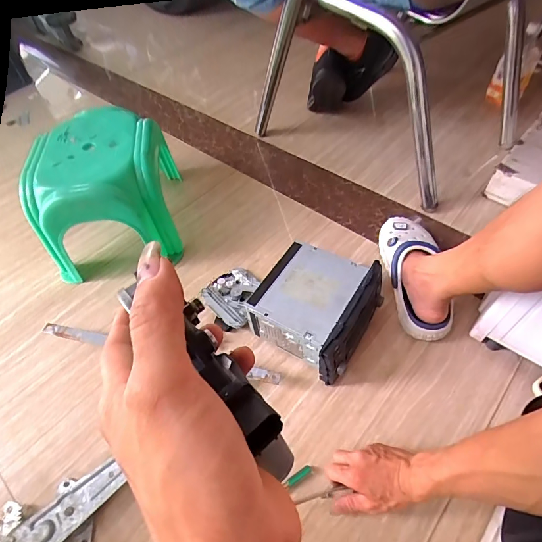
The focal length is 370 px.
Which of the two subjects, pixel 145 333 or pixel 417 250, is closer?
pixel 145 333

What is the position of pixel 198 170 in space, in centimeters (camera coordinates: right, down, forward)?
(-19.1, -26.5, 97.3)

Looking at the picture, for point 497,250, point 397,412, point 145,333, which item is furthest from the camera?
point 397,412

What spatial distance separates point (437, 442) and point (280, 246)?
1.609 feet

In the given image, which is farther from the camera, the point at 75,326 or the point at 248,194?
the point at 248,194

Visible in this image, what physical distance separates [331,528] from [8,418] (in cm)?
57.3

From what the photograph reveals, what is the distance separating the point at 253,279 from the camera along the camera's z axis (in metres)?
0.784

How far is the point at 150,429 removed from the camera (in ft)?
0.440

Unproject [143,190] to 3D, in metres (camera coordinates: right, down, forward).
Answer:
(-0.245, -0.155, 0.707)

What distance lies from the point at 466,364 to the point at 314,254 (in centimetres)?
33.8

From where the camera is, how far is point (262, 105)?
929 millimetres

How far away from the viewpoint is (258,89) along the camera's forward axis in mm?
1375

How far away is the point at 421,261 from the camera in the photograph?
0.643m

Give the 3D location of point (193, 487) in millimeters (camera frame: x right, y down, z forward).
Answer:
(-27, 75, 128)

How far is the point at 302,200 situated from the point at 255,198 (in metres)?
0.120

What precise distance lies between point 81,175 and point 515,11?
141.6 cm

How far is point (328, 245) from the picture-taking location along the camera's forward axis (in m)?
0.875

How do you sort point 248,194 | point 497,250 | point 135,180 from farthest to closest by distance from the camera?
point 248,194, point 135,180, point 497,250

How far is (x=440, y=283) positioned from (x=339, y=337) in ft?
0.629

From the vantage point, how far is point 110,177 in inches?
26.07

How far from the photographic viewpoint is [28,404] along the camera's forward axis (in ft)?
2.165

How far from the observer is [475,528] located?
515 mm
